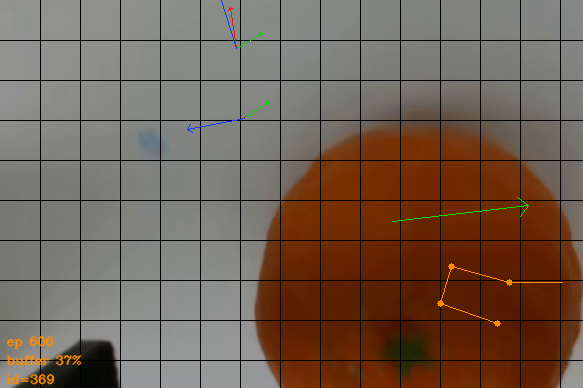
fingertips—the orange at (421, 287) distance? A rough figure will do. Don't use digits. Two centimetres.
